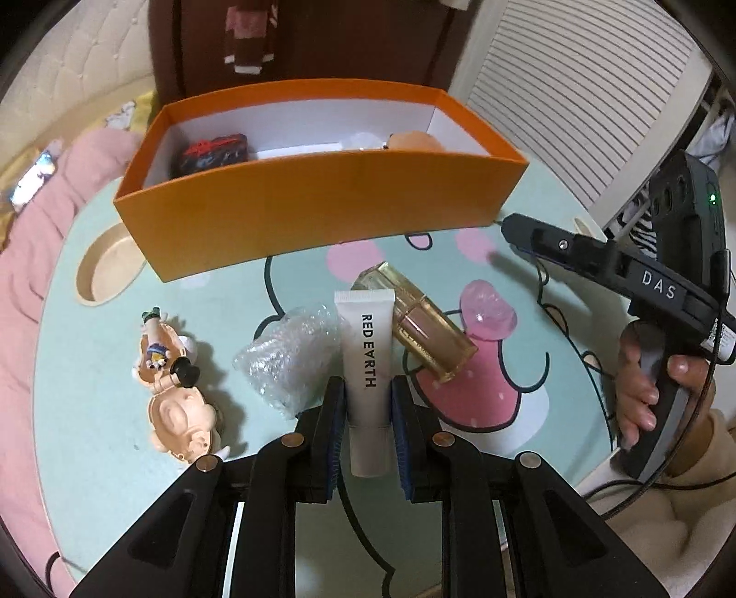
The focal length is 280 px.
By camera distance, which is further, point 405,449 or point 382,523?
point 382,523

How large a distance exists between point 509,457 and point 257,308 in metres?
0.158

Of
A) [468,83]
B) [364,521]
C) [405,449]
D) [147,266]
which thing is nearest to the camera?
[405,449]

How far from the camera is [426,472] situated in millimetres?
68

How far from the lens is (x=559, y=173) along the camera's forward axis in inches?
18.55

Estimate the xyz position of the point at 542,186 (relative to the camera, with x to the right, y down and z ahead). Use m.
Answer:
(0.214, -0.154, 0.274)

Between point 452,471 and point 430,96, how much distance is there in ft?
0.924

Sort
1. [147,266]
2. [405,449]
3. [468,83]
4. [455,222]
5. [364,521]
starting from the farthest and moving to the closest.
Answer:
[468,83], [455,222], [147,266], [364,521], [405,449]

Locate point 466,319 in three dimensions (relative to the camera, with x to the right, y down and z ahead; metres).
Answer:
(0.056, 0.004, 0.155)

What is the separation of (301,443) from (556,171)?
2.289ft

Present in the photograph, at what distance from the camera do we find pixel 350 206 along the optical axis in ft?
0.482

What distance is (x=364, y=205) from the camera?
0.151m

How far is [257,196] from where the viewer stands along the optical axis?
4.48 inches

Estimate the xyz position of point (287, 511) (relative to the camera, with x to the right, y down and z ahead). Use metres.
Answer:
(-0.018, 0.046, 0.051)

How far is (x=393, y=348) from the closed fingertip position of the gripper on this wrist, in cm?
2.5

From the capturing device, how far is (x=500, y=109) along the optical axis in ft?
1.768

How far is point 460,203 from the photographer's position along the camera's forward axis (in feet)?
0.572

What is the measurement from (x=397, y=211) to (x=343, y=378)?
103mm

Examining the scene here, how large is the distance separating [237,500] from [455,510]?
5.9 cm

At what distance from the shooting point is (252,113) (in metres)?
0.167

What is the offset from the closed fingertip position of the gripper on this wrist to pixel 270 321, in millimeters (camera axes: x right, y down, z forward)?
(-50, -30, 10)

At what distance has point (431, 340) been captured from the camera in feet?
0.439

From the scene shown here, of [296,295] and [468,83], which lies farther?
[468,83]

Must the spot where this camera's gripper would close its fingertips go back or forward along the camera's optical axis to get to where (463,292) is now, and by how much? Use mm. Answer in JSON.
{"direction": "forward", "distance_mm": 37}

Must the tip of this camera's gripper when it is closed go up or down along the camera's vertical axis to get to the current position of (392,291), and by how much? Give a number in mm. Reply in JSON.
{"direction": "up", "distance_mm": 43}

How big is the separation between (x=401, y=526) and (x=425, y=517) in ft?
0.039

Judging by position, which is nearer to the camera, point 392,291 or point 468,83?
point 392,291
